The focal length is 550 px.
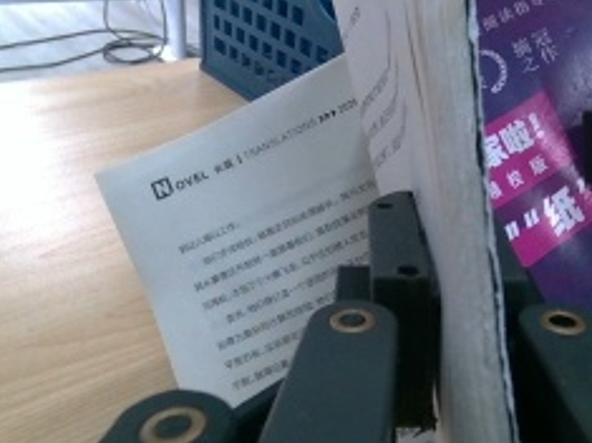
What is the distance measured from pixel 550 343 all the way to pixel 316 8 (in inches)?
13.27

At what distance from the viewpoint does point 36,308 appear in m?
0.26

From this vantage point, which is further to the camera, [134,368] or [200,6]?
[200,6]

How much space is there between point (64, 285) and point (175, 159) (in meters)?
0.13

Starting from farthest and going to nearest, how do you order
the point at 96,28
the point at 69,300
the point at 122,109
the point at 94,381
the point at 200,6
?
the point at 96,28 > the point at 200,6 > the point at 122,109 > the point at 69,300 > the point at 94,381

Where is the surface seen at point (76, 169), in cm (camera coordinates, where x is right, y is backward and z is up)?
(-12.8, -35.5, 3.0)

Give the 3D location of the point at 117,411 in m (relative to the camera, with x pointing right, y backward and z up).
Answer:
(-0.066, -0.217, -0.072)

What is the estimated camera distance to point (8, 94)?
431mm

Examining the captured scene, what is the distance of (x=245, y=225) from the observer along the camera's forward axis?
0.17m

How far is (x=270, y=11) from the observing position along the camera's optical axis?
40.4cm

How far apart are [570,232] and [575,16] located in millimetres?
66

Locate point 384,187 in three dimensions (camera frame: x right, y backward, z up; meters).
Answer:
(0.024, -0.144, 0.009)

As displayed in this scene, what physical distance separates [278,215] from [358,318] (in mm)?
90

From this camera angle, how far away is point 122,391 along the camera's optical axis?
0.739 ft

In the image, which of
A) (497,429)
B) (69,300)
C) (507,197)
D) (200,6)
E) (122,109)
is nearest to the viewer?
(497,429)

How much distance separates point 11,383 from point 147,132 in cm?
21.5

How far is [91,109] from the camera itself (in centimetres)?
42.3

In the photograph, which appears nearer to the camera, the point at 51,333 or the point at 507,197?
the point at 507,197

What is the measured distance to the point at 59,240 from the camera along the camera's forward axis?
29.9 centimetres

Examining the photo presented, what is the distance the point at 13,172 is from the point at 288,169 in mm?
242

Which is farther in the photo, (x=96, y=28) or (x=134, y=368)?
(x=96, y=28)

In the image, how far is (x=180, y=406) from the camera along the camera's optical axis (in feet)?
0.22

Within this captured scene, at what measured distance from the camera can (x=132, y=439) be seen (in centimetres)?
6.1
